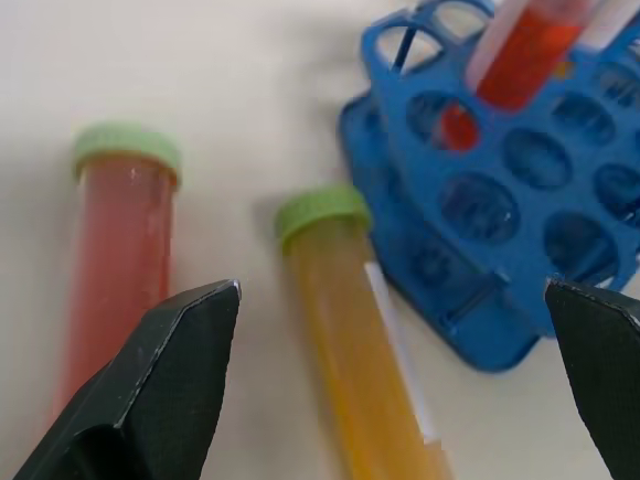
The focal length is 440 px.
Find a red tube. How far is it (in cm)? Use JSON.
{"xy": [116, 268], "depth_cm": 12.7}
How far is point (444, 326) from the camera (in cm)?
15.9
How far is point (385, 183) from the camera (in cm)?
17.8
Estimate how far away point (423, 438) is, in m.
0.130
